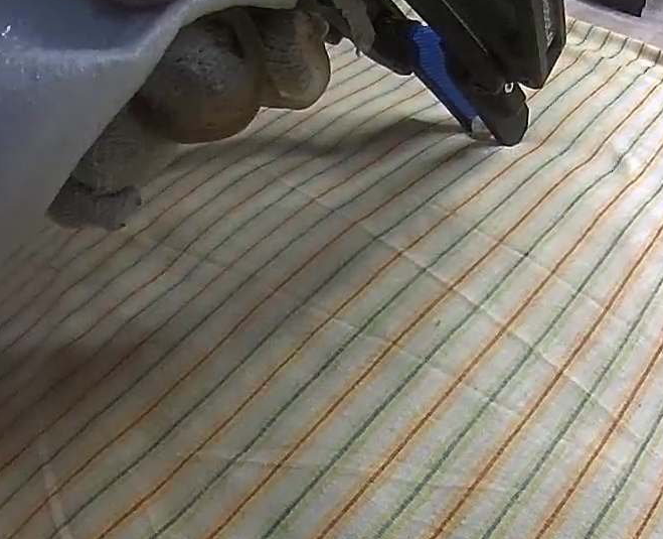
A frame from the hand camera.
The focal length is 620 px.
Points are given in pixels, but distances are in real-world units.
The point at (412, 194) and the point at (295, 258) sit about 0.046 m from each other.
distance from the point at (503, 357) to the point at (153, 24) is roughly 0.111 m
The camera sees the point at (245, 371) at a depth of 0.155 m.
Measured point to point, the point at (558, 364) and the point at (245, 371) are 0.080 m apart.
The camera sees the point at (403, 275) at a depth of 0.174 m.
